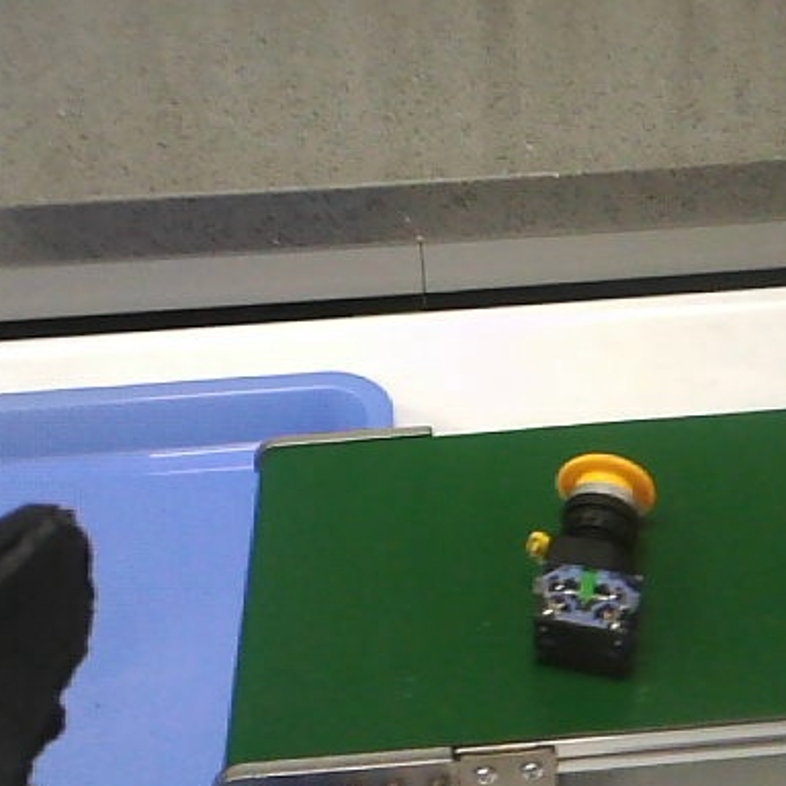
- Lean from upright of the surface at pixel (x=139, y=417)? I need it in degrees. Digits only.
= 15
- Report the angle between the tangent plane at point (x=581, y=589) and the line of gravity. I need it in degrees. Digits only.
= 80
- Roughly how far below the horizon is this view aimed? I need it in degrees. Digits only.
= 43
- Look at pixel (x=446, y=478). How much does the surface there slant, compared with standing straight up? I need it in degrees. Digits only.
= 88
